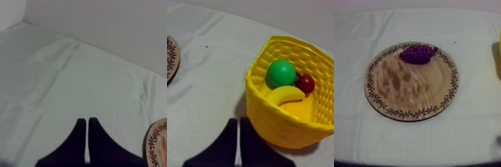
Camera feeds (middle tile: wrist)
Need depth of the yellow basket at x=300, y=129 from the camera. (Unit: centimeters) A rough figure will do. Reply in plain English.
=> Roughly 21 centimeters from the viewpoint.
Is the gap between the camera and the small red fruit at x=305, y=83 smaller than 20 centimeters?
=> Nope.
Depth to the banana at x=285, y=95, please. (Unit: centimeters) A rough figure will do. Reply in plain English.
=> 34 centimeters.
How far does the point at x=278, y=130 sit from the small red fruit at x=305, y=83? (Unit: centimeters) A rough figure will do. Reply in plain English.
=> Approximately 17 centimeters.
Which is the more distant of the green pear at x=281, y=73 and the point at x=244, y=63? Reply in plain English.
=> The farther one is the point at x=244, y=63.
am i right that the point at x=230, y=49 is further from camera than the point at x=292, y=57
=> Yep.
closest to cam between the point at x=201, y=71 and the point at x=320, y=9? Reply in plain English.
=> The point at x=201, y=71 is nearer the lens.
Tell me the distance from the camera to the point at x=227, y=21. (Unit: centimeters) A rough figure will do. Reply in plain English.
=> Its depth is about 57 centimeters.
